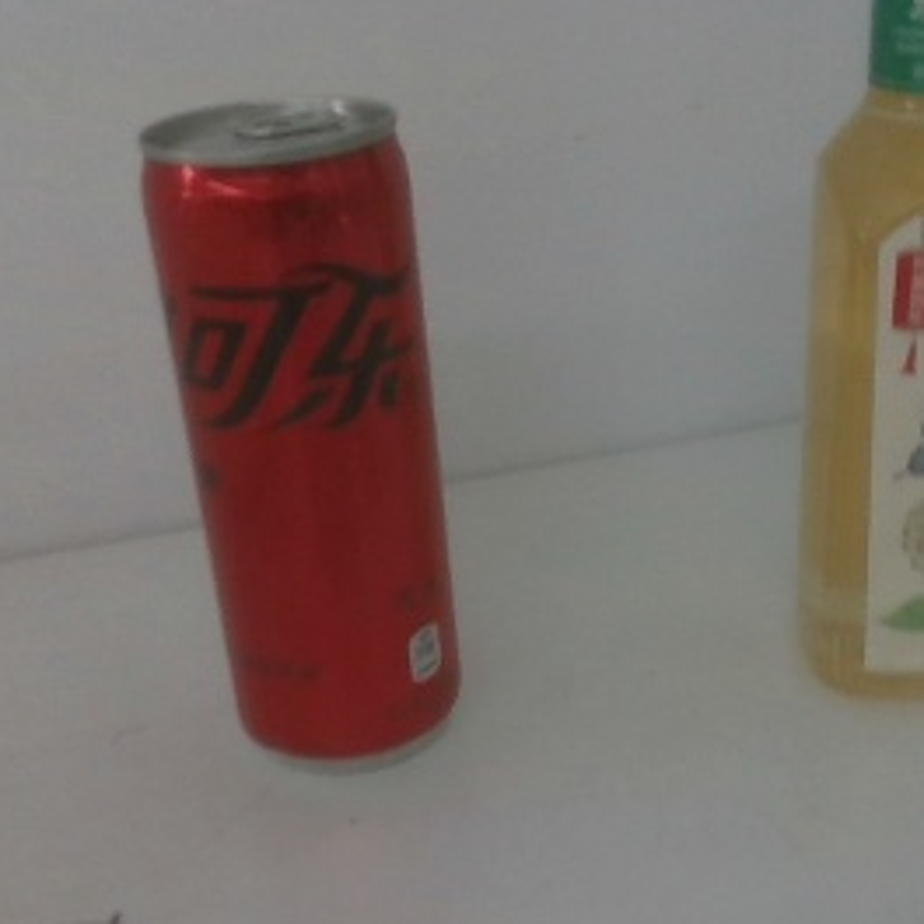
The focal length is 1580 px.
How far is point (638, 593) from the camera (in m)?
0.479
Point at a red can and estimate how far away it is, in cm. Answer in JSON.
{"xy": [274, 173], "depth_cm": 30.4}
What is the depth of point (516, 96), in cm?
49.0
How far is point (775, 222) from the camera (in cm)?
54.0
